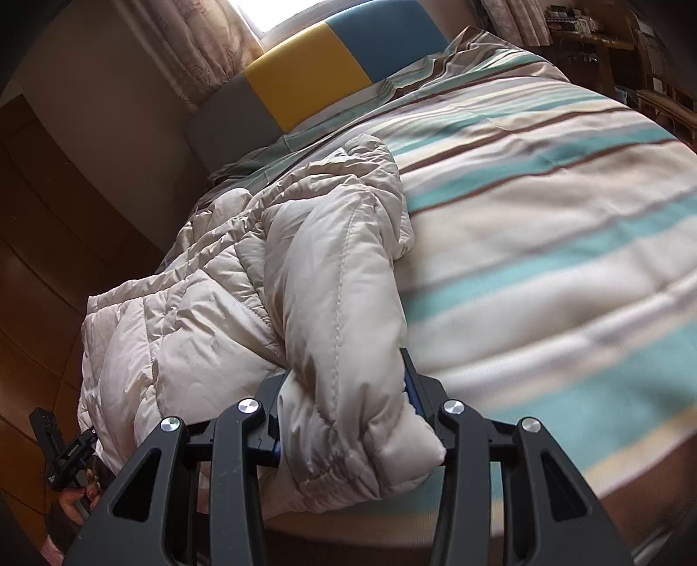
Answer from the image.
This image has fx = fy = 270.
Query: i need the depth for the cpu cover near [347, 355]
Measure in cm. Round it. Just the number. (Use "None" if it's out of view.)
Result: None
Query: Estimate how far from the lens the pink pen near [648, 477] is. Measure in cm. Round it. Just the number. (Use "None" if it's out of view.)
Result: None
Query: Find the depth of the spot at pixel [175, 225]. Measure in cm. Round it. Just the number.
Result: 147
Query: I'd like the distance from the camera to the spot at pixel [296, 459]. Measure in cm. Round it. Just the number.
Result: 7
